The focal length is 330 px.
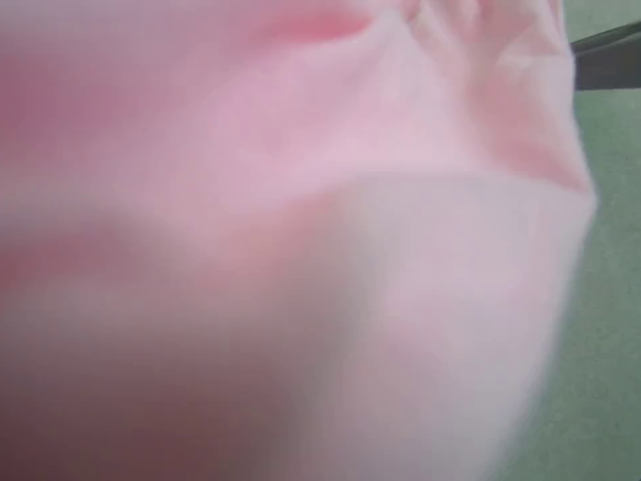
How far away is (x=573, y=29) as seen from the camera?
306 millimetres

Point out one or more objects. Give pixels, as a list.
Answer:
- pink garment (228, 221)

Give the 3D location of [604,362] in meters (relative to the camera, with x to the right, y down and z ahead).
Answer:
(0.170, 0.073, 0.213)

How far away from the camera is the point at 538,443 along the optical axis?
185 millimetres

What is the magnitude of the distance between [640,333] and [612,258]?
0.050m

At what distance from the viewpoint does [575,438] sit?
0.194 meters

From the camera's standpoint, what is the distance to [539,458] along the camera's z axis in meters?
0.184

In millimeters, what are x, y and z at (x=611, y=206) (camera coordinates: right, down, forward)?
(208, -25, 254)

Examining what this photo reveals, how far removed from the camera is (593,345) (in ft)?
0.702

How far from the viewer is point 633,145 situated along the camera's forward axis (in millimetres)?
288

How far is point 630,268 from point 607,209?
4.3 centimetres

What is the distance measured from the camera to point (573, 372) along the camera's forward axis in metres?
0.203

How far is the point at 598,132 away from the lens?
27.2 centimetres
